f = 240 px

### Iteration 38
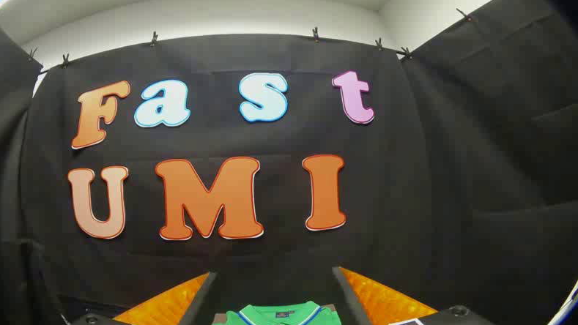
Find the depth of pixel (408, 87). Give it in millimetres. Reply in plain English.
1107 millimeters or so.
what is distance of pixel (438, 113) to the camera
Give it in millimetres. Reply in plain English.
Depth: 946 millimeters.
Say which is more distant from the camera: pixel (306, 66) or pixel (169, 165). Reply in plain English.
It's pixel (306, 66).
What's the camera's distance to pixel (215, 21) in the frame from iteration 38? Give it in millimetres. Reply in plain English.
That's 1082 millimeters.

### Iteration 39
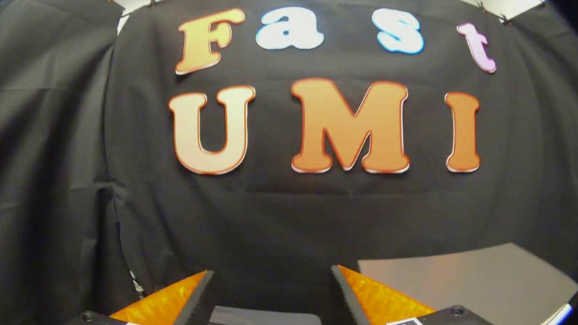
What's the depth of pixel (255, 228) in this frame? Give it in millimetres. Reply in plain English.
Close to 758 millimeters.
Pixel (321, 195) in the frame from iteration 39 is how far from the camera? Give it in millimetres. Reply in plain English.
728 millimeters or so.
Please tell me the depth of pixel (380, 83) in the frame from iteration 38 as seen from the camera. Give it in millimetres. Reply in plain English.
It's roughly 1075 millimeters from the lens.
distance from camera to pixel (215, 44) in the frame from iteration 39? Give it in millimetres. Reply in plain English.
It's roughly 761 millimeters from the lens.
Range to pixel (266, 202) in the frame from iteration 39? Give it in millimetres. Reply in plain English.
751 millimeters or so.
